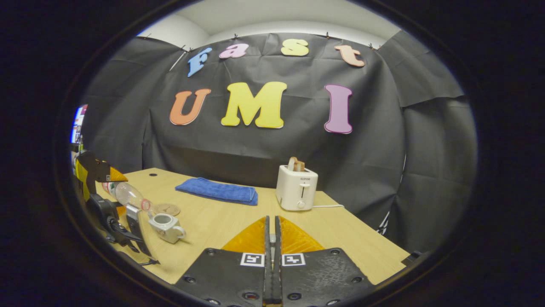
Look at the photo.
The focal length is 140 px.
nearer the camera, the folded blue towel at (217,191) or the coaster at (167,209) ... The coaster
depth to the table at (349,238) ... 27 cm
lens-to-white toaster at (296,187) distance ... 46 cm
